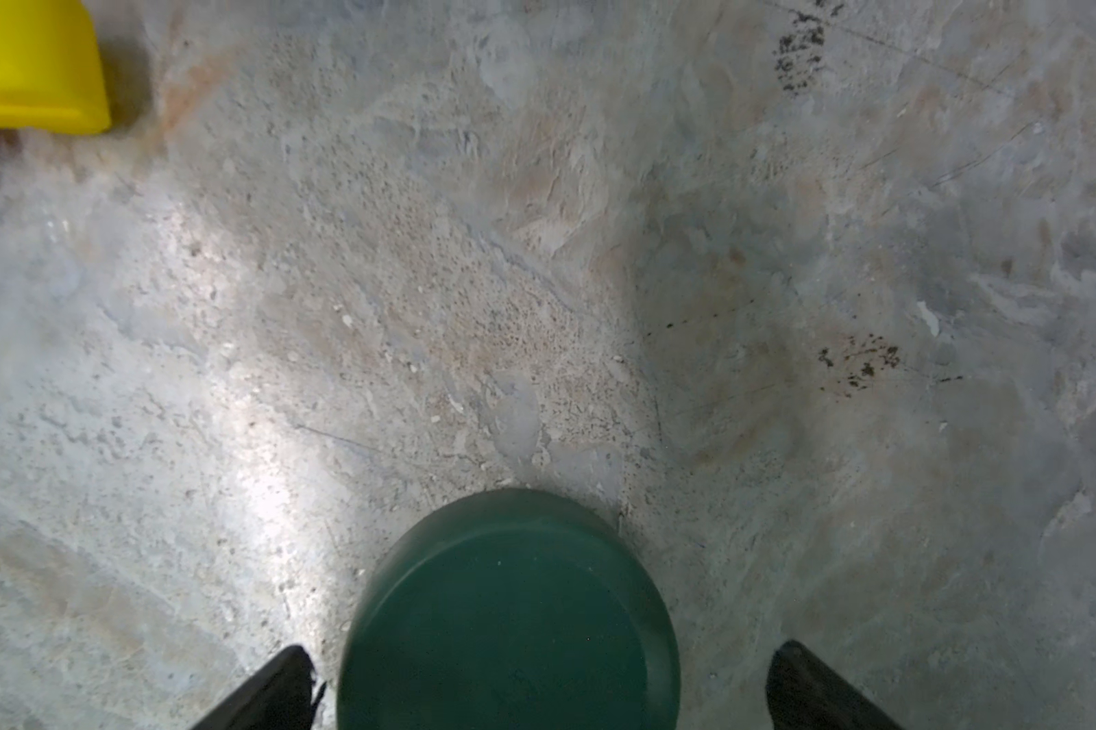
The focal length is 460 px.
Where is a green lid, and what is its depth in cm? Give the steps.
Location: (508, 694)
Edge pixels: (345, 655), (677, 655)
Span in the image = 677 − 345 = 332 px
True span ≈ 7.6 cm
Depth = focal length × true span / span in the image = 460 × 7.6 / 332 = 10.5 cm
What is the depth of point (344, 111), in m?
0.117
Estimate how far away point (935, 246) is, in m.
0.144
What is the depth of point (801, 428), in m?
0.139
